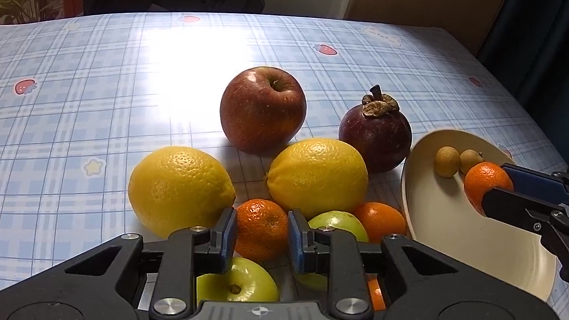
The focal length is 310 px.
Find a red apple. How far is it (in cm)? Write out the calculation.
Location: (263, 103)
Edges: (257, 66), (268, 151)
Span in the image = sqrt((268 - 257)^2 + (151 - 66)^2) = 86 px
Actual span ≈ 6.0 cm
Distance = focal length * actual span / span in the image = 310 * 6.0 / 86 = 21.6 cm
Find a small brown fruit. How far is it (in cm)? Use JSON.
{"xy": [447, 157], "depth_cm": 23.8}
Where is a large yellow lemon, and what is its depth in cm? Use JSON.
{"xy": [178, 187], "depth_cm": 14.8}
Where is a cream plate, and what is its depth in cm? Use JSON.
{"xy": [443, 220], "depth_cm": 21.5}
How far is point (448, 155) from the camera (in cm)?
23.9
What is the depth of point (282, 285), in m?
0.17
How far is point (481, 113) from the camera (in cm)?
34.7
